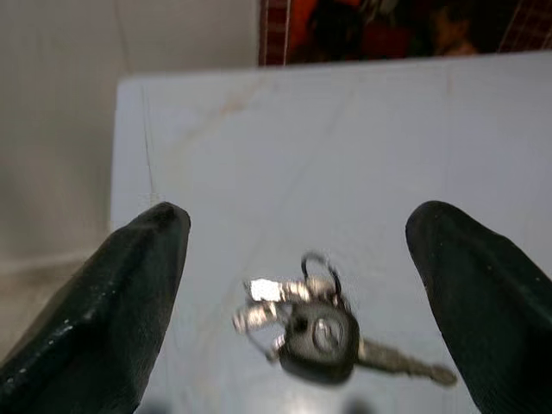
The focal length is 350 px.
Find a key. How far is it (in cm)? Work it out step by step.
Position in the image: (319, 351)
Endpoints: (312, 379), (330, 304)
Span in the image = sqrt((330 - 312)**2 + (379 - 304)**2) = 77 px
Real span ~ 3.4 cm
Distance from the camera = focal length * real span / span in the image = 350 * 3.4 / 77 = 15.5 cm
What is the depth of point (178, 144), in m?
0.30
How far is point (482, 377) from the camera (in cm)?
7.1
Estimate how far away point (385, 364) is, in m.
0.15
